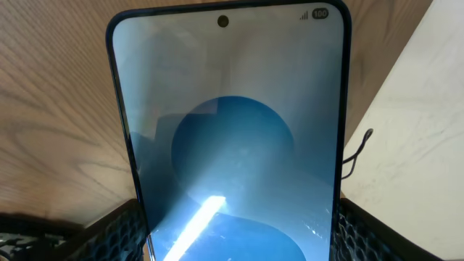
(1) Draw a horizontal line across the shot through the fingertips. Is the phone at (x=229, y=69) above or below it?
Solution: above
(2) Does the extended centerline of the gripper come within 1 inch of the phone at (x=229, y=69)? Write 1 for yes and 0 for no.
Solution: 0
